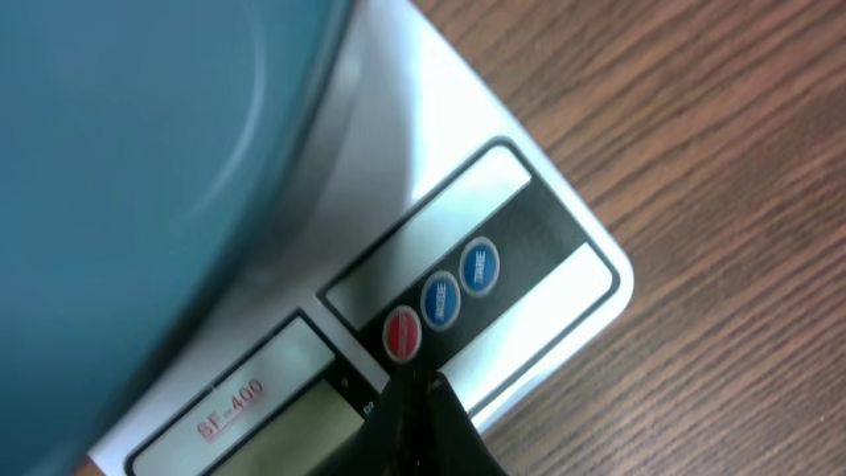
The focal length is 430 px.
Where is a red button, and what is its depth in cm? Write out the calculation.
Pixel: (399, 335)
Endpoints: (384, 335), (421, 335)
Apparent size = 421 - 384 = 37 px
Real size ~ 1.0 cm
Distance = focal length * real size / apparent size = 430 * 1.0 / 37 = 11.6 cm
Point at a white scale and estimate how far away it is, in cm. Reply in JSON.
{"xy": [529, 173], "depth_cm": 11.8}
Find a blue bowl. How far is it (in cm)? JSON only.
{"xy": [134, 173], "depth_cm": 10.7}
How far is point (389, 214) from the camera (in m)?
0.12
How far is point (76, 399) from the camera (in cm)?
10.8
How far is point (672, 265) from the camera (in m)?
0.14
